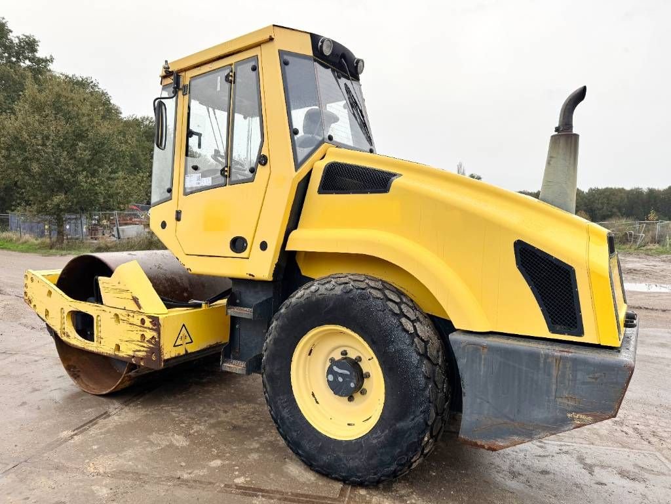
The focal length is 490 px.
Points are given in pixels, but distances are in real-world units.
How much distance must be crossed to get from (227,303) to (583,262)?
7.43 feet

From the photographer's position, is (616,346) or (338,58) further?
(338,58)

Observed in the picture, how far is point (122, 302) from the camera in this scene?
3506 millimetres

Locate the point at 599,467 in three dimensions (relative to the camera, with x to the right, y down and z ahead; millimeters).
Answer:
(1651, 1348, 3068)

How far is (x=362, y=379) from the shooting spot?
2729 mm

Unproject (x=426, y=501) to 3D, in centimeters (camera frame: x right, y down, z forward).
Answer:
(48, 133, 261)

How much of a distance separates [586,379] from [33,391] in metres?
4.19

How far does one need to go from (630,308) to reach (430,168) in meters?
6.90

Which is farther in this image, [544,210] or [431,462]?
[431,462]

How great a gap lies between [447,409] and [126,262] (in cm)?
269

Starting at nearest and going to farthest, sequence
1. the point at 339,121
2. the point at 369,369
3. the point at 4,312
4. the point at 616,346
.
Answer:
the point at 616,346
the point at 369,369
the point at 339,121
the point at 4,312

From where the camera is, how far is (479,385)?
2.42 meters

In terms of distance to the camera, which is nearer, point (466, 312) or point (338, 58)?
point (466, 312)

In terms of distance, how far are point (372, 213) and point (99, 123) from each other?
62.3ft

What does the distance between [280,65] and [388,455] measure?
8.01ft

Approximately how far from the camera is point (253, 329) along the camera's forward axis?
339 cm

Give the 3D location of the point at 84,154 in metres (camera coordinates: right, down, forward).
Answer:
(-9.14, -3.54, 17.83)

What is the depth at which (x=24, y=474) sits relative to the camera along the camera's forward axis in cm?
280

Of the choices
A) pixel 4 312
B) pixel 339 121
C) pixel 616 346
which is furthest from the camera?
pixel 4 312

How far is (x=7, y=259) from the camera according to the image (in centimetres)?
1454

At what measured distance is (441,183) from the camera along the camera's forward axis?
2738 millimetres

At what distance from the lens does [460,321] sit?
97.4 inches

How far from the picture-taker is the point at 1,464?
114 inches
